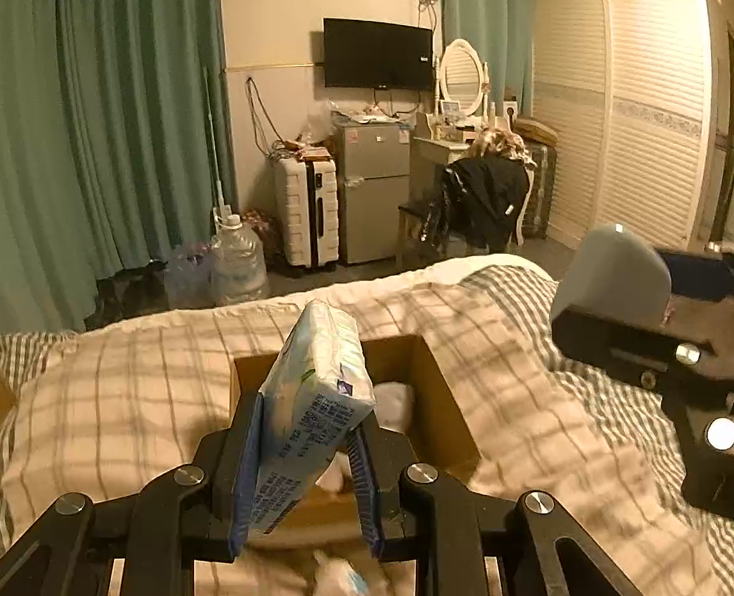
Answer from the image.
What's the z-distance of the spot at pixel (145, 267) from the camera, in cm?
It's roughly 211.8 cm from the lens.

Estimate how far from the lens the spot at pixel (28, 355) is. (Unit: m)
About 0.487 m from the camera.

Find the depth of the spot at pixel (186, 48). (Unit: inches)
Roughly 66.9 in.

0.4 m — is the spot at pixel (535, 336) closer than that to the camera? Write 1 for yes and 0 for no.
0

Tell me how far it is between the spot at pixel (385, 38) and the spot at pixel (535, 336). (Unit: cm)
It comes to 219.4 cm.

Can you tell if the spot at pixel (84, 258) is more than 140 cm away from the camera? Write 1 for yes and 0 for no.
1

